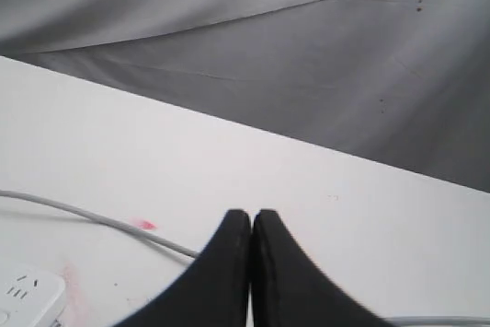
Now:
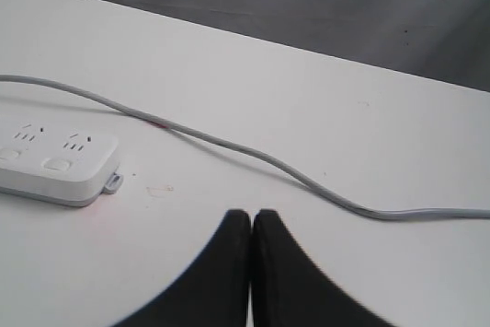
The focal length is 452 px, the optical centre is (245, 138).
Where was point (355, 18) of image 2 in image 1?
[335, 88]
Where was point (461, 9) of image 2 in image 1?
[434, 85]
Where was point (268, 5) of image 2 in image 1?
[253, 72]
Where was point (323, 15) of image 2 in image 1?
[304, 83]
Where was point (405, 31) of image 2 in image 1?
[382, 102]
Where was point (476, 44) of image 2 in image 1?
[448, 117]
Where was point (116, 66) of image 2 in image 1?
[101, 161]
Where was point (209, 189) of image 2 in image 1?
hidden
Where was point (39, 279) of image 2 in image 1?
out of view
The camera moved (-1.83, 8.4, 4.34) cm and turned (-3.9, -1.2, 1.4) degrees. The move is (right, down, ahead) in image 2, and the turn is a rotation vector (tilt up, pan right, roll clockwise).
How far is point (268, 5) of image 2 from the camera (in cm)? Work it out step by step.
Match in image 1: (253, 72)
Lens distortion: small
With the camera's turn undone = (253, 72) rotated by (3.9, 1.2, -1.4) degrees = (261, 40)
Disparity in y = 40 - 5 = 35 px
Pixels from centre = 40 - 138 = -98 px
Depth = (focal length · move down - pixels from centre · move ahead) / disparity = (452 · 8.4 - (-98) · 4.34) / 35 = (3796.8 - (-425.32)) / 35 = 4222.12 / 35 = 120.6 cm
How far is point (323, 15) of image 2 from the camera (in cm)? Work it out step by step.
Match in image 1: (304, 83)
Lens distortion: small
With the camera's turn undone = (304, 83) rotated by (3.9, 1.2, -1.4) degrees = (313, 50)
Disparity in y = 50 - 15 = 35 px
Pixels from centre = 50 - 138 = -88 px
Depth = (focal length · move down - pixels from centre · move ahead) / disparity = (452 · 8.4 - (-88) · 4.34) / 35 = (3796.8 - (-381.92)) / 35 = 4178.72 / 35 = 119.4 cm
